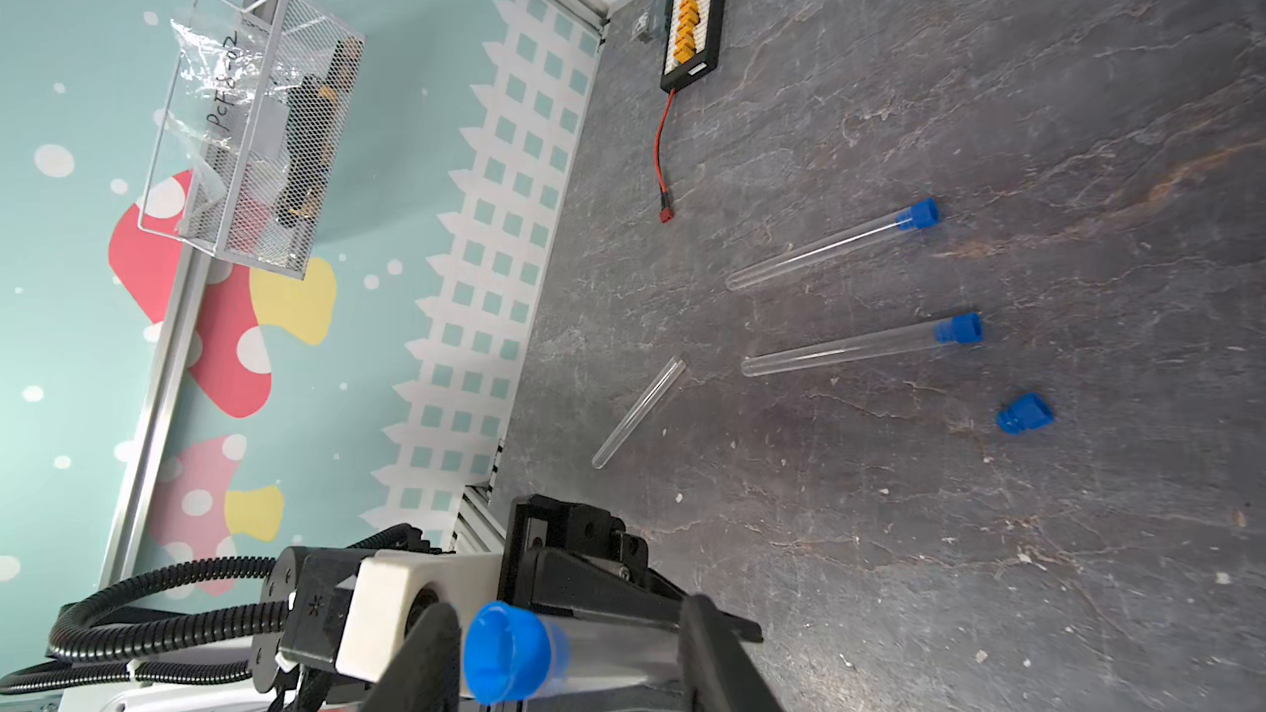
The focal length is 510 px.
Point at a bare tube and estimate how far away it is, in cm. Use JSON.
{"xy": [673, 371], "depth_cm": 50.1}
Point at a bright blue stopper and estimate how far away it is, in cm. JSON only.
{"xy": [921, 216], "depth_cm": 33.1}
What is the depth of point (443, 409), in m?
0.79
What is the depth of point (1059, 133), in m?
0.29
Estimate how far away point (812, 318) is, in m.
0.39
